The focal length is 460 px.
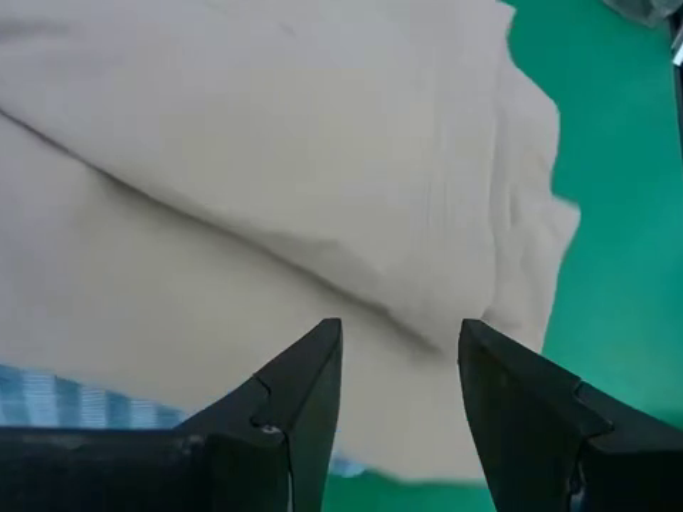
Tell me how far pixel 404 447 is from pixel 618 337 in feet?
0.48

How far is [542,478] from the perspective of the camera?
0.216 ft

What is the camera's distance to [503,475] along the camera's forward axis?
80 millimetres

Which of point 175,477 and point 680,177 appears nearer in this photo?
point 175,477

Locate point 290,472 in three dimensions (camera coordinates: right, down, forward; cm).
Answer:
(-0.7, 2.9, 6.1)

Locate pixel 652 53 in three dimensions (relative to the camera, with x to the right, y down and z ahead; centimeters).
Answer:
(26.1, -17.0, 38.2)

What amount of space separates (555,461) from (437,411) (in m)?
0.16

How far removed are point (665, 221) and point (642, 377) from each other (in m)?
0.12

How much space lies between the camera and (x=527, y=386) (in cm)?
7.1

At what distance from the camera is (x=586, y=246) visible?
0.927 feet

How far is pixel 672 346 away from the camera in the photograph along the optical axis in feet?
0.87

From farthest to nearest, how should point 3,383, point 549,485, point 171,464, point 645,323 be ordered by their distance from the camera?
point 645,323, point 3,383, point 549,485, point 171,464

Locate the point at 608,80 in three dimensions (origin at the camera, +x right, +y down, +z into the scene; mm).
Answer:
(207, -136, 354)

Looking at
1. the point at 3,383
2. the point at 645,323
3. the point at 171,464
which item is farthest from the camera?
the point at 645,323

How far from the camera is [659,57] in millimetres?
381

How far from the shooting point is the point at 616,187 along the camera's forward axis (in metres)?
0.31

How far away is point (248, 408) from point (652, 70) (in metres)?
0.44

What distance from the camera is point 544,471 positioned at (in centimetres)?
6.5

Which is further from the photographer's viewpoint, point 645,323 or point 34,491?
point 645,323

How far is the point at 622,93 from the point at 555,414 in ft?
1.23

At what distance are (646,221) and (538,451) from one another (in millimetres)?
297

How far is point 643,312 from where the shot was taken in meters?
0.27

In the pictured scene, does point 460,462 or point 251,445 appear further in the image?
point 460,462
